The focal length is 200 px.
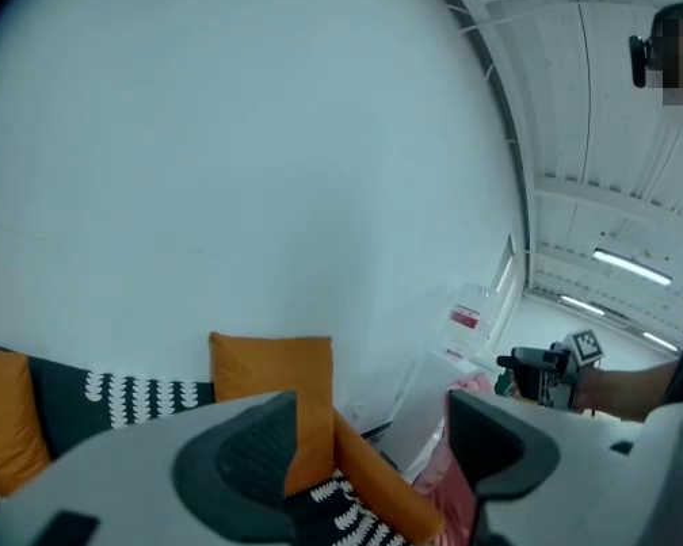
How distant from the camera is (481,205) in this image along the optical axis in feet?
4.130

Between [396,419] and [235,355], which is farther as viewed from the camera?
[396,419]

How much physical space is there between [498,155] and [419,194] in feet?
3.826

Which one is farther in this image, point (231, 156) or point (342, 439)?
point (342, 439)

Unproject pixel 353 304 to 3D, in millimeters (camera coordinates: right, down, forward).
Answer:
(43, 119, 775)

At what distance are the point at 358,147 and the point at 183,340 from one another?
752 millimetres

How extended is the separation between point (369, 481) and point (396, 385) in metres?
0.784

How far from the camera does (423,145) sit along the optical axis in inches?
30.66

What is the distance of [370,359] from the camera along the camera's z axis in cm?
93.6

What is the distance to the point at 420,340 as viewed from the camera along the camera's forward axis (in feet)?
3.937

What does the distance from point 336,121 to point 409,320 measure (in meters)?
0.958

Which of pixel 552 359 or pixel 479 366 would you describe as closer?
pixel 552 359

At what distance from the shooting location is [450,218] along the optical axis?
1043mm

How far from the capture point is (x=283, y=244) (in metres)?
0.569

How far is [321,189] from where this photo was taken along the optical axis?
591mm

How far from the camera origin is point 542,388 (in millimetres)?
238

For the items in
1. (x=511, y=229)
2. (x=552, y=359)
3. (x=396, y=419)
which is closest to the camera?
(x=552, y=359)

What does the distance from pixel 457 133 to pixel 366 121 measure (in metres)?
0.654

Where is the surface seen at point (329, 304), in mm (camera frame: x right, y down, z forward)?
(-41, 108, 711)

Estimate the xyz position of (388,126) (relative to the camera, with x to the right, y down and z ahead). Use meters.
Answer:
(0.152, -0.535, 0.656)

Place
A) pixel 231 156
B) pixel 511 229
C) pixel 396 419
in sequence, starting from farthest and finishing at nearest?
pixel 511 229 > pixel 396 419 > pixel 231 156

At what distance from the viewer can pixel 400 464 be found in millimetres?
973

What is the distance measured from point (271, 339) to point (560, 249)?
4.554 meters
